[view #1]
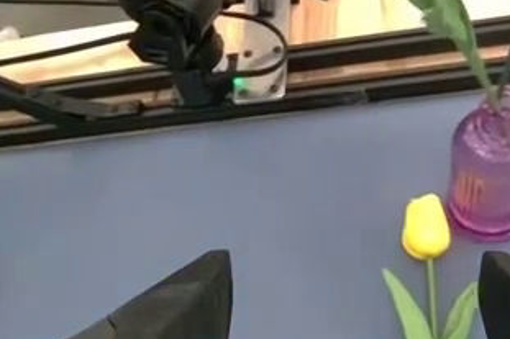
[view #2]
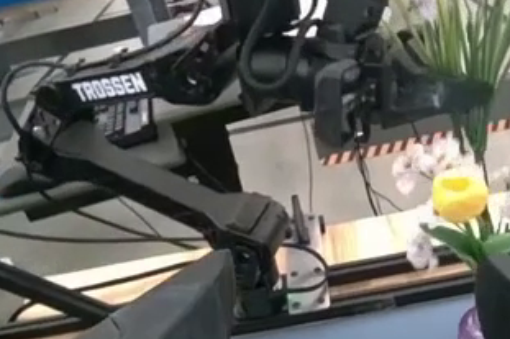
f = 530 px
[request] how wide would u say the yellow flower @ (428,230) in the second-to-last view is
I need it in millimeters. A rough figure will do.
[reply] I'd put it at 34 millimeters.
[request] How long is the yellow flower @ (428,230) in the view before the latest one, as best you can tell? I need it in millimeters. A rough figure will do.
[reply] It measures roughly 49 millimeters.
